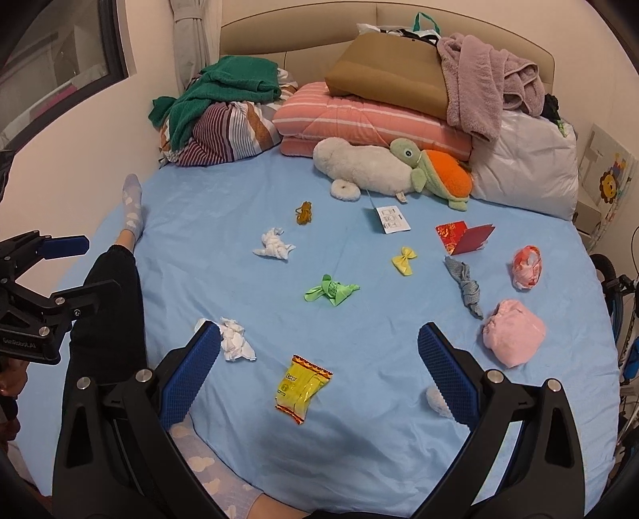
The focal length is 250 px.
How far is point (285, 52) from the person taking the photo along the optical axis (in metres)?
0.890

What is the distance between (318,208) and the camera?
1.930 ft

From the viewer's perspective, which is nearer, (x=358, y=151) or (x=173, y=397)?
(x=173, y=397)

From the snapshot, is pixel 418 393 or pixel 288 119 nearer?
pixel 418 393

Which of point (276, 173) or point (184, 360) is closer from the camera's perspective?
point (184, 360)

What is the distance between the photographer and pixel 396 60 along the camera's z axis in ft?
1.773

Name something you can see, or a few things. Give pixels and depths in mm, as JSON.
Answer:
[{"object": "yellow snack wrapper", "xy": [302, 387], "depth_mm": 300}]

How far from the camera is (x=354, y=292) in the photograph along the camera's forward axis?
1.414 feet

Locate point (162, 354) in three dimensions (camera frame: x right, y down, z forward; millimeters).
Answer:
(-283, 176, 353)

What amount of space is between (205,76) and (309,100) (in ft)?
1.586

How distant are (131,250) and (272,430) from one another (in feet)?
1.838

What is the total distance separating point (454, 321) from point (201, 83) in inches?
44.58

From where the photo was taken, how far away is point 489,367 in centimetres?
30.9

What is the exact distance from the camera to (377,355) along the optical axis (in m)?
0.350

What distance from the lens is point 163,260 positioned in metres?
0.509

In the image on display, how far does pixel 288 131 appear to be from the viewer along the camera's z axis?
2.272ft

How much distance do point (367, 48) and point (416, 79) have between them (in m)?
0.224

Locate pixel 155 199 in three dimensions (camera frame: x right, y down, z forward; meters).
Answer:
(-0.581, -0.203, 0.714)
